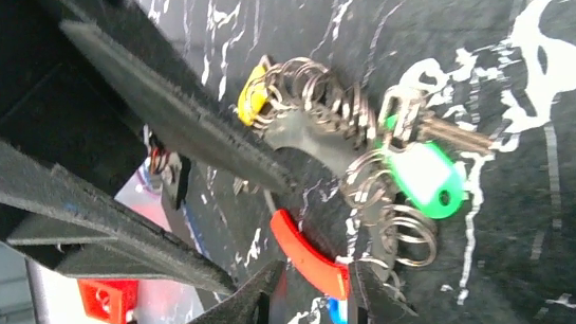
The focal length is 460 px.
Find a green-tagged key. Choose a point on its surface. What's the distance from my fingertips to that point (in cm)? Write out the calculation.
Where the fingertips would meet: pixel (313, 269), depth ≈ 14.9 cm
Green-tagged key: pixel (428, 178), depth ≈ 17.3 cm
Ahead = object depth - fingertip depth = 17.3 - 14.9 = 2.4 cm
Right of the fingertips ≈ 4.2 cm
Down from the fingertips ≈ -3.2 cm
Total distance = √(ahead² + right² + down²) = √(2.4² + 4.2² + (-3.2)²) = 5.8 cm
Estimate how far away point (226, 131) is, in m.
0.14
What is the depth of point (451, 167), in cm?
16.5
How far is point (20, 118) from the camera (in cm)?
14.9
